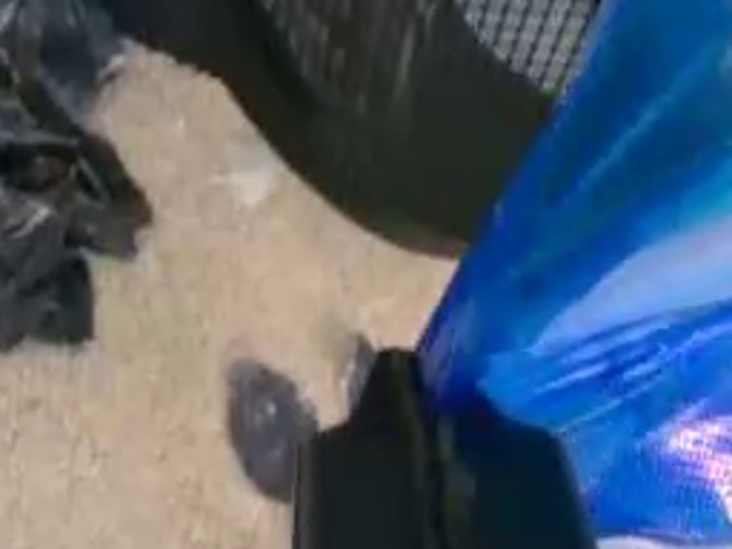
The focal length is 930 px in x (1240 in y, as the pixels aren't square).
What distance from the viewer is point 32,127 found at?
17.43 inches

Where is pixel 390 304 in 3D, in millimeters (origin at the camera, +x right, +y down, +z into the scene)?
(16, 16, 611)

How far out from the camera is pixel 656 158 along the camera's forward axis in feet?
0.359

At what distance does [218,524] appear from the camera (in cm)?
43.6

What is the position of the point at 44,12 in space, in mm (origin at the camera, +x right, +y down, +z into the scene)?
(-166, -100, 481)

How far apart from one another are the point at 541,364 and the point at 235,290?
0.402 metres

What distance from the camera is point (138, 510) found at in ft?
1.342

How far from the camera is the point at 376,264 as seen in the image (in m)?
0.618

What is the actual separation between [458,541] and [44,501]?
314 millimetres

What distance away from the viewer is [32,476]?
0.380m

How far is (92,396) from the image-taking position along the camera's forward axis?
418mm

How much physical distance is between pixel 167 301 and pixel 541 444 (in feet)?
1.227

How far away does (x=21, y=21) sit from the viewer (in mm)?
471

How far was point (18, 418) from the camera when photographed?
15.24 inches

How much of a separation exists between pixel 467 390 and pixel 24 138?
0.359 metres

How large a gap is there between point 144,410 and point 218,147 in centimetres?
16.1

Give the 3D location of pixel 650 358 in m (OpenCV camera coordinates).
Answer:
(0.037, 0.008, 0.122)
